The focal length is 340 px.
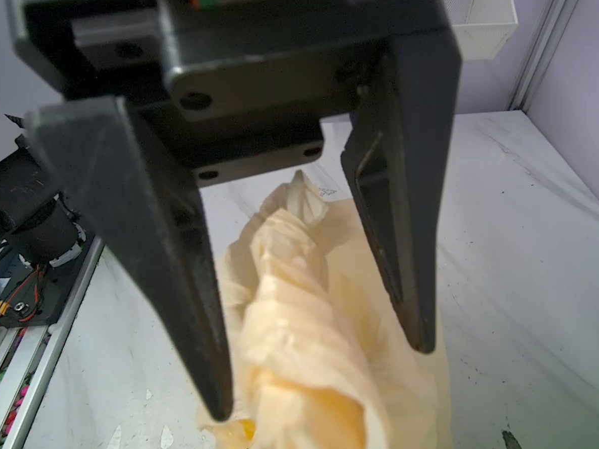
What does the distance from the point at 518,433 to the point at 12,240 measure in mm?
562

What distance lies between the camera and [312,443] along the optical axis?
7.5 cm

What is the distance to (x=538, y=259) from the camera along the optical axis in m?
0.405

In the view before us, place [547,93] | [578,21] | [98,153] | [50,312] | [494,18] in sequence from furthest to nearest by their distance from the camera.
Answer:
1. [547,93]
2. [578,21]
3. [494,18]
4. [50,312]
5. [98,153]

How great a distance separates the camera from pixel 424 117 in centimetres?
8.5

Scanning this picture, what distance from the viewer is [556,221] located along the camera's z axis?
1.452 feet

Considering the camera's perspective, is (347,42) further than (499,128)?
No

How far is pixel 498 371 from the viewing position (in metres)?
0.322

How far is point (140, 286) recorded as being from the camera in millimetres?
83

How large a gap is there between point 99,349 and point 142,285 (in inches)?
14.17

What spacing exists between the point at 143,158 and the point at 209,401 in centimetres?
5.8

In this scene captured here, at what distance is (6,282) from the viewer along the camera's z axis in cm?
44.8

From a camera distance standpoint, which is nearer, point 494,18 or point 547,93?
point 494,18

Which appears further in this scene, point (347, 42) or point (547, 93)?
point (547, 93)

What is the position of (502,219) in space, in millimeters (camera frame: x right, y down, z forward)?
(289, -7, 454)

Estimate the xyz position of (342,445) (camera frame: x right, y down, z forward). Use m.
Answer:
(0.010, 0.049, 0.077)

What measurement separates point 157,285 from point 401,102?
7.2 centimetres

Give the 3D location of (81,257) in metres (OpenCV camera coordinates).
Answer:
(-0.267, 0.040, 0.451)

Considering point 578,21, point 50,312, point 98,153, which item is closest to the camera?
point 98,153

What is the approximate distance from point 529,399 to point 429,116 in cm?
34.4

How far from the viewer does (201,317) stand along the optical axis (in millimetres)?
90

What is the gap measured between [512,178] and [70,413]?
0.624m

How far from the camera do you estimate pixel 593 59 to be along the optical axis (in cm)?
49.3
